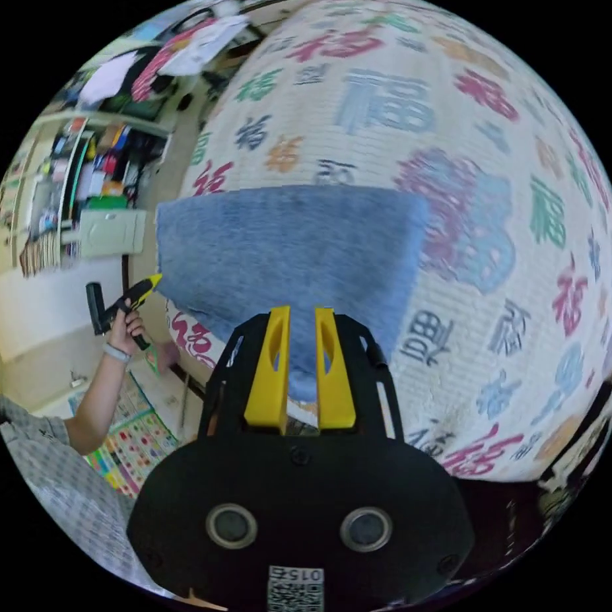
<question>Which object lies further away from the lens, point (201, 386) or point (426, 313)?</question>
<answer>point (201, 386)</answer>
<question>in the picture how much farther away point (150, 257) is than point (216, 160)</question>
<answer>approximately 107.4 cm</answer>
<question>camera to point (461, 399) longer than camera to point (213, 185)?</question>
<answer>no</answer>
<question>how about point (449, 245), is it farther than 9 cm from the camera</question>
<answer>yes</answer>
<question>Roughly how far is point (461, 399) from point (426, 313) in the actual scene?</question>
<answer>approximately 14.6 cm</answer>
